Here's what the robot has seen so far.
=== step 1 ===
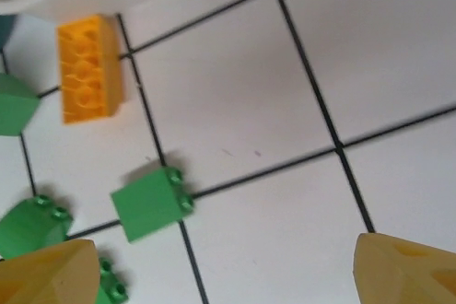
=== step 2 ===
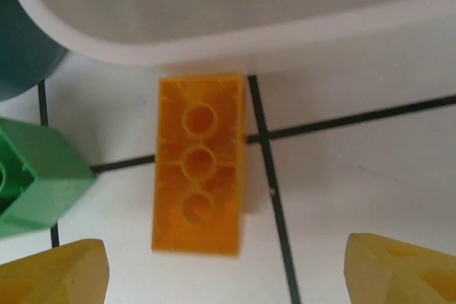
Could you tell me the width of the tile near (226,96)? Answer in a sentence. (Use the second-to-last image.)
It's about 3.7 inches across.
